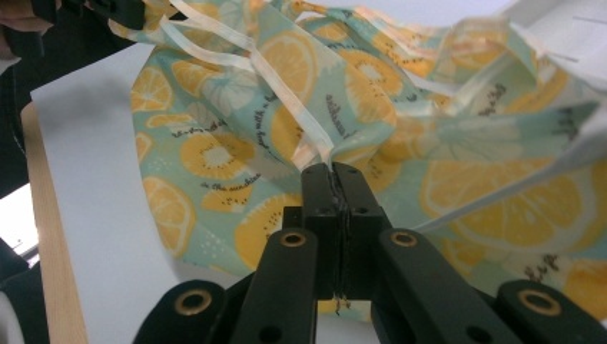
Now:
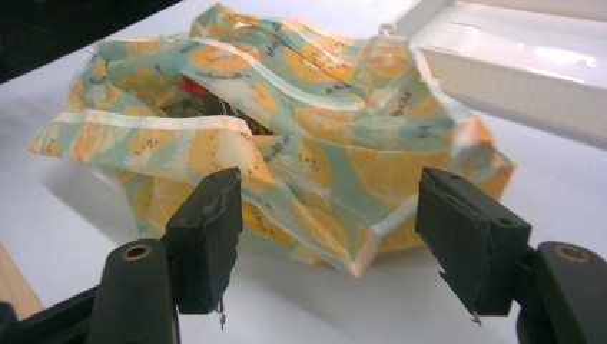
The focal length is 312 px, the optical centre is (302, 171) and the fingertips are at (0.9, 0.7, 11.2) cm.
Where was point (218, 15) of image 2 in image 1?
[284, 3]
